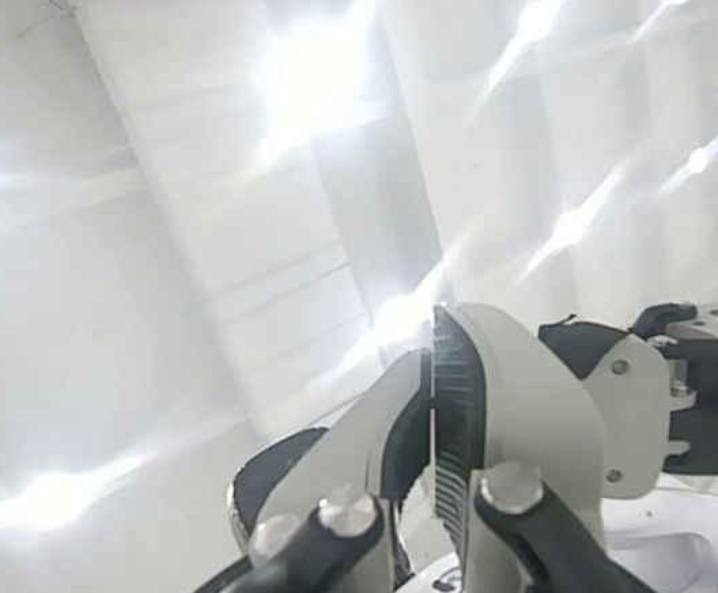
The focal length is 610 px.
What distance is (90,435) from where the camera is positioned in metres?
3.934

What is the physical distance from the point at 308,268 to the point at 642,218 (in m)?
3.685

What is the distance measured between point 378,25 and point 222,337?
2683 mm

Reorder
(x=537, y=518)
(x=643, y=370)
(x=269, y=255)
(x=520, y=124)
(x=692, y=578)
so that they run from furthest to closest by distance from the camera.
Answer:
(x=520, y=124) > (x=269, y=255) > (x=692, y=578) > (x=643, y=370) > (x=537, y=518)

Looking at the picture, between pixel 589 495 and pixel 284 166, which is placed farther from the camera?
pixel 284 166

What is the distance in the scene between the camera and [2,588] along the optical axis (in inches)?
128.04

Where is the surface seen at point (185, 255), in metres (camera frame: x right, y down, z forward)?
(-1.104, -0.243, 4.187)

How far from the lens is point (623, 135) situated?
5889 mm

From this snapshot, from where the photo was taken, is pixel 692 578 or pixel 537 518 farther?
pixel 692 578

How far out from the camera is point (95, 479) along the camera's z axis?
3.904 m

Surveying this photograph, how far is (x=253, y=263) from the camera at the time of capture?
4407mm

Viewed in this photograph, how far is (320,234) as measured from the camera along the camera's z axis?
463.5cm

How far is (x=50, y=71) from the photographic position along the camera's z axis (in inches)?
151.44

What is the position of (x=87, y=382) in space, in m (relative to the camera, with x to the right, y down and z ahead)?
(-1.639, 0.562, 3.923)

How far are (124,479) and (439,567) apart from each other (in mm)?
3890

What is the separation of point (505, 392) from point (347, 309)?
4660 mm

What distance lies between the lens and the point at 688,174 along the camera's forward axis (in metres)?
6.303

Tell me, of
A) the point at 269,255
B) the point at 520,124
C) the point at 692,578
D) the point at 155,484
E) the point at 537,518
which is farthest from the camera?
the point at 520,124

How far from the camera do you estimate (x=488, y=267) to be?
5.370 metres

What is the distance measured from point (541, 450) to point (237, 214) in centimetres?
437.1

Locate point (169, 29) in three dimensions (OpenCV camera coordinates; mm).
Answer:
(-1146, -1643, 4103)

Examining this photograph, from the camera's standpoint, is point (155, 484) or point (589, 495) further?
point (155, 484)

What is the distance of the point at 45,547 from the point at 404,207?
3471 millimetres
